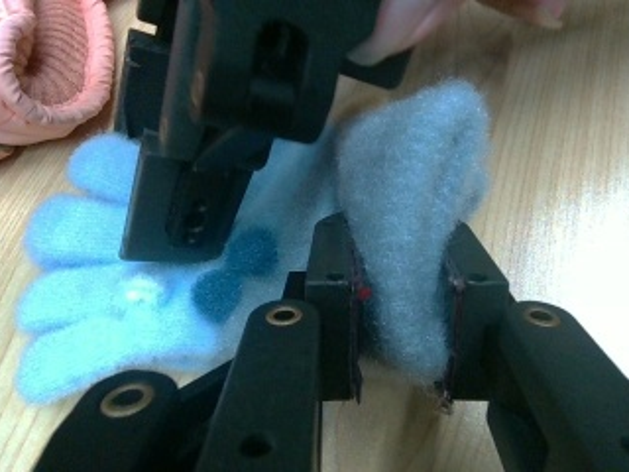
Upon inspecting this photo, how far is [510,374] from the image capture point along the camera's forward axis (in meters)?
0.066

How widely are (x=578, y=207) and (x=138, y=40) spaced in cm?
12.1

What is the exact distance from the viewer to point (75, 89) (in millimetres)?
164

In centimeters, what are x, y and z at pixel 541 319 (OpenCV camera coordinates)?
(3.8, 1.4, 6.8)

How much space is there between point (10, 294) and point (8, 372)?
0.027 m

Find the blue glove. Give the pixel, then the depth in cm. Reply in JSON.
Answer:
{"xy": [403, 185], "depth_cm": 8.6}

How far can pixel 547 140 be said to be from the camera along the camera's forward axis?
12.3 centimetres

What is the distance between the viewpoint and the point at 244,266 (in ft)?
0.332

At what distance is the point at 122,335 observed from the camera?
3.86 inches

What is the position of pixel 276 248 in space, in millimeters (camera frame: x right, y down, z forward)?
(-9, 3, 101)

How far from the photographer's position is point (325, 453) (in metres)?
0.100

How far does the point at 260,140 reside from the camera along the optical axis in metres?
0.070

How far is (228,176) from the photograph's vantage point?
0.083 metres

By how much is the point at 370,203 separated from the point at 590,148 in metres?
0.077

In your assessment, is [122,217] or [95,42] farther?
[95,42]

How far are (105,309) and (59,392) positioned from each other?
0.75 inches

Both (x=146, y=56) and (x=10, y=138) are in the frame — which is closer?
(x=146, y=56)
